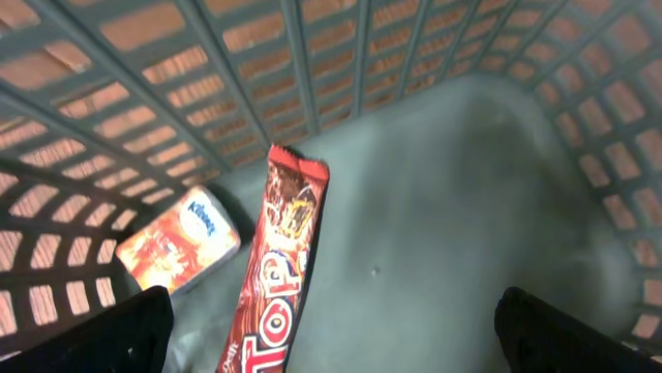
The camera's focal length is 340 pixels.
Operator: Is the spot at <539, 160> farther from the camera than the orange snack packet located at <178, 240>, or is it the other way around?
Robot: The spot at <539, 160>.
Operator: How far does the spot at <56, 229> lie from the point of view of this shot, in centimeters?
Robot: Approx. 19.5 centimeters.
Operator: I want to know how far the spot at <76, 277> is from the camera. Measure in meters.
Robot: Approx. 0.212 meters.
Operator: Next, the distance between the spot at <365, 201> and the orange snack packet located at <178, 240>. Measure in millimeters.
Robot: Approx. 141 millimeters.
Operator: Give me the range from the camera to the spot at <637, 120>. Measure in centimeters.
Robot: Approx. 21.2 centimeters.
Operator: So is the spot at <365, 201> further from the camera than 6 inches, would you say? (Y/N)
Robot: Y.
